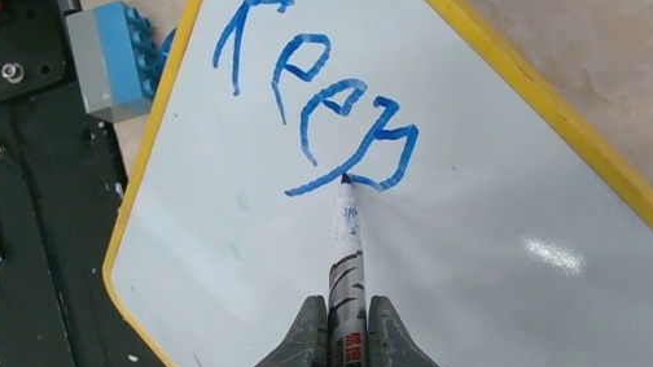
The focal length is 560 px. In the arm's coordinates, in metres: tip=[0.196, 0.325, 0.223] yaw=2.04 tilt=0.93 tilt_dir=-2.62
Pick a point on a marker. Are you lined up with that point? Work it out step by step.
Marker: pixel (347, 349)
Going straight down, the gripper lands at: (383, 282)
Offset right in the picture ≈ 0.002 m
Offset up in the picture ≈ -0.004 m
Picture right, in the arm's axes = (cos(yaw), sin(yaw)) = (cos(2.04), sin(2.04)) = (-0.452, 0.892)
Picture up, in the arm's axes = (-sin(yaw), cos(yaw)) = (-0.892, -0.452)
Move = offset right * picture right + offset up * picture up = 0.002 * (-0.452, 0.892) + (-0.004) * (-0.892, -0.452) = (0.003, 0.004) m
Goal = tip + move = (0.196, 0.325) + (0.003, 0.004) = (0.199, 0.329) m
Length of the move = sqrt(0.003^2 + 0.004^2) = 0.005 m
Lined up (within 0.02 m)? 0.005 < 0.02, so yes
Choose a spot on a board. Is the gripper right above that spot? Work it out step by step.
Board: pixel (577, 307)
Going straight down, the gripper lands at: (383, 282)
Offset right in the picture ≈ 0.065 m
Offset up in the picture ≈ -0.002 m
Picture right, in the arm's axes = (cos(yaw), sin(yaw)) = (cos(2.04), sin(2.04)) = (-0.452, 0.892)
Picture up, in the arm's axes = (-sin(yaw), cos(yaw)) = (-0.892, -0.452)
Move = offset right * picture right + offset up * picture up = 0.065 * (-0.452, 0.892) + (-0.002) * (-0.892, -0.452) = (-0.028, 0.059) m
Goal = tip + move = (0.196, 0.325) + (-0.028, 0.059) = (0.168, 0.384) m
Length of the move = sqrt((-0.028)^2 + 0.059^2) = 0.065 m
Lined up (within 0.02 m)? 0.065 >= 0.02, so no
